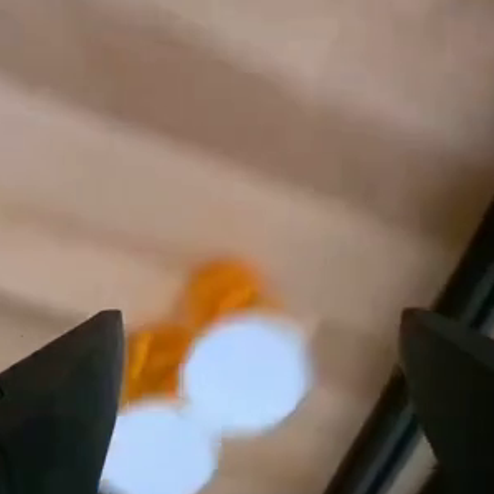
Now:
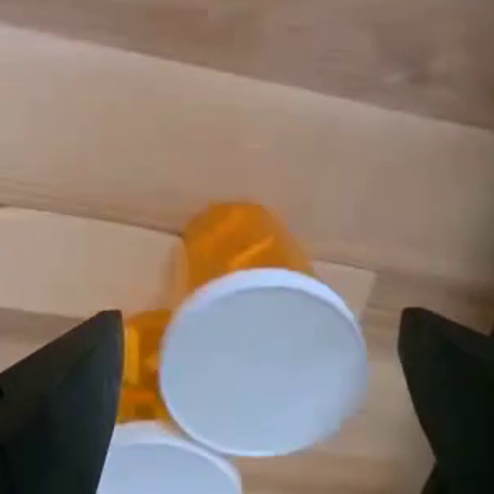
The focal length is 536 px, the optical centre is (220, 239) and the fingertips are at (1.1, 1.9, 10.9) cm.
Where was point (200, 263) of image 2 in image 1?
[199, 298]
